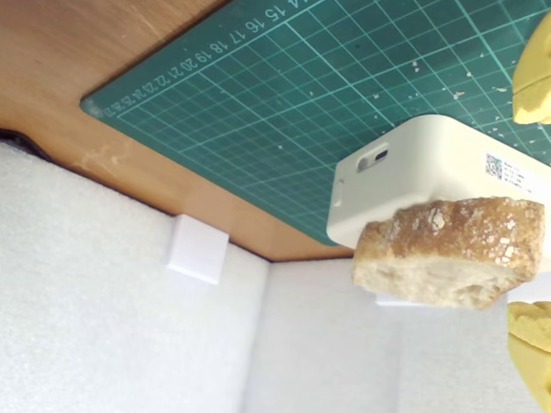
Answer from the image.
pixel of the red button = no red button in view
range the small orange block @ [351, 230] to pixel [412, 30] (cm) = no small orange block in view
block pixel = [439, 161]
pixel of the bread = [448, 249]
